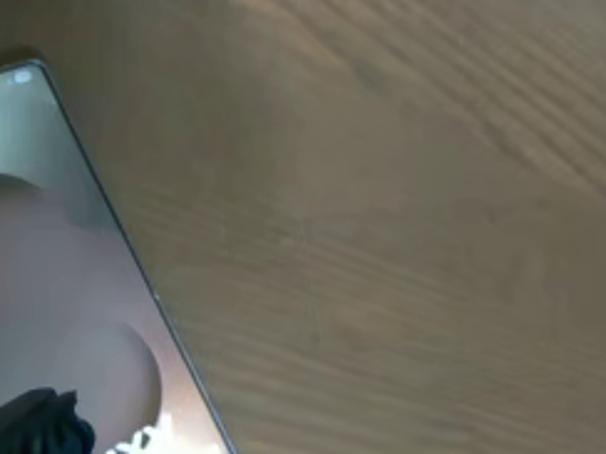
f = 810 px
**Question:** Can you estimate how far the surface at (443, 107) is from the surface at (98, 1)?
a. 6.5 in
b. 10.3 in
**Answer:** a. 6.5 in

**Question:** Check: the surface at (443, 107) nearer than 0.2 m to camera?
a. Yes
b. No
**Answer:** b. No

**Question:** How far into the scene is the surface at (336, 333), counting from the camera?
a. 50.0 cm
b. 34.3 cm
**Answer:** b. 34.3 cm

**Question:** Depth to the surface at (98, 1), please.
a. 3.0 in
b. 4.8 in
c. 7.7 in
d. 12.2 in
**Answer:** d. 12.2 in

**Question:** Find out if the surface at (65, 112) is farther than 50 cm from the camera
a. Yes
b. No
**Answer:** b. No

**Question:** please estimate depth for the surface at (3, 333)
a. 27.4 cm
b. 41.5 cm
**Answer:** a. 27.4 cm

